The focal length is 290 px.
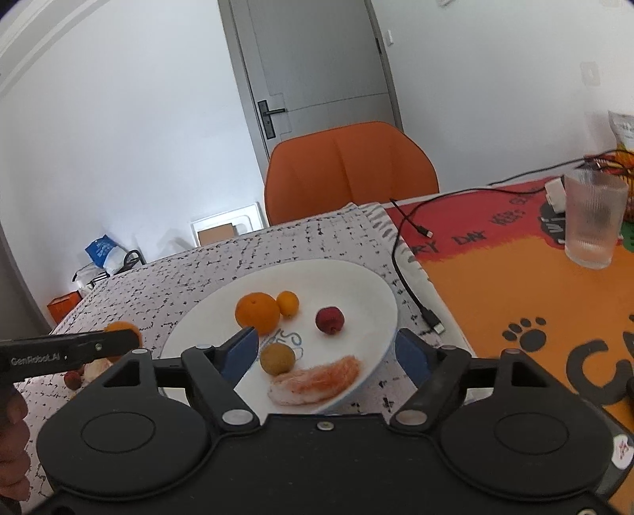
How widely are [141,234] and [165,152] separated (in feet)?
1.951

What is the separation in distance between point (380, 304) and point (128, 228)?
205.7cm

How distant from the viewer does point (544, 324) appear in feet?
0.661

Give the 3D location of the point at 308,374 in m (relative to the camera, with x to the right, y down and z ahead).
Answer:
(-0.011, 0.074, 0.185)

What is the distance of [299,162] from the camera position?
0.770 metres

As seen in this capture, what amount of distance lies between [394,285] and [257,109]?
1.565 meters

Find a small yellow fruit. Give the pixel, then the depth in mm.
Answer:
[287,303], 278 mm

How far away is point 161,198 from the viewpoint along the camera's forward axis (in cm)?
166.3

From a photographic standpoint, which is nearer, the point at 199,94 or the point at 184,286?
the point at 184,286

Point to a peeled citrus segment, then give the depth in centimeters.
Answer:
(317,382), 17.8 centimeters

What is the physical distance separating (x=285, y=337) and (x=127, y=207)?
6.401 ft

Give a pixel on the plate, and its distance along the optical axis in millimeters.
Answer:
[349, 285], 274 millimeters

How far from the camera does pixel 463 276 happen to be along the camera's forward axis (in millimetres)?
297

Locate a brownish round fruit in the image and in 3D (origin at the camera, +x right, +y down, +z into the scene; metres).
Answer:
[277,358], at (-0.037, 0.073, 0.213)

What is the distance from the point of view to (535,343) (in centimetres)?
18.8

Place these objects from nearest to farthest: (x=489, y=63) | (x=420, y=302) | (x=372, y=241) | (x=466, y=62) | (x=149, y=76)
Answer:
(x=420, y=302)
(x=372, y=241)
(x=489, y=63)
(x=466, y=62)
(x=149, y=76)

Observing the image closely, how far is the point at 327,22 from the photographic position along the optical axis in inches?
51.26

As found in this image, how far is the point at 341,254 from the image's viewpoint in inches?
15.54

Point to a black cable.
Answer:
(432, 319)

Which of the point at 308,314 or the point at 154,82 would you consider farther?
the point at 154,82

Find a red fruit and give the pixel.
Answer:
[329,320]

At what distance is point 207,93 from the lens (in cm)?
142.6

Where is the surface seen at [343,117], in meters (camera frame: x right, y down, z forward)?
(0.102, -0.832, 1.568)
